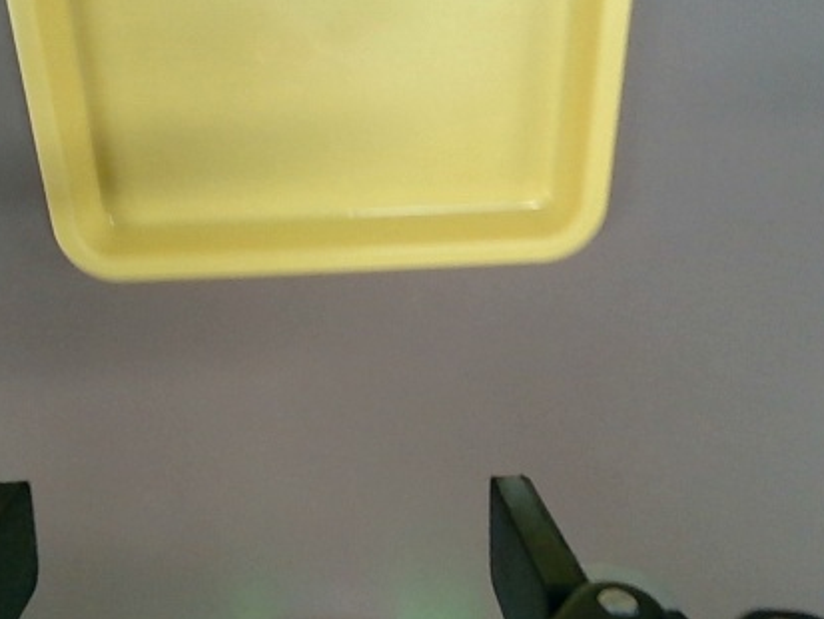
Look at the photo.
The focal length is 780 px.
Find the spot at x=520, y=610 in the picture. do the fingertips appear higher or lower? higher
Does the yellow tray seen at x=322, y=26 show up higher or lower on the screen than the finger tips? higher
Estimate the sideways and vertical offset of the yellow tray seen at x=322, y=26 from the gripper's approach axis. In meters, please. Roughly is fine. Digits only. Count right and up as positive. 0.02, 0.13
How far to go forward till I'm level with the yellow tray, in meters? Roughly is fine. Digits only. 0.29
